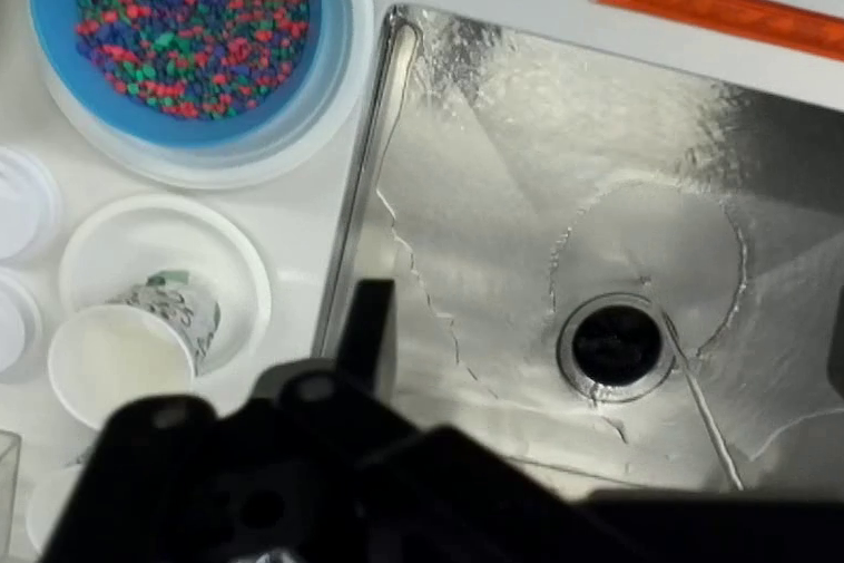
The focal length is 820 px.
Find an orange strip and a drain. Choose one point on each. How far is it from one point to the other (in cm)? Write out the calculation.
Orange strip: at (742, 15), depth ~ 55.7 cm
Drain: at (612, 349), depth ~ 80.3 cm
Gap in the image plane ~ 26.8 cm
Depth gap = 80.3 - 55.7 = 24.6 cm
Straight-line distance = sqrt(gap in the image plane**2 + depth gap**2) = sqrt(26.8**2 + 24.6**2) = 36.4 cm
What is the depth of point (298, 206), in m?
0.58
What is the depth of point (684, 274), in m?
0.78
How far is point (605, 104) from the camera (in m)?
0.73
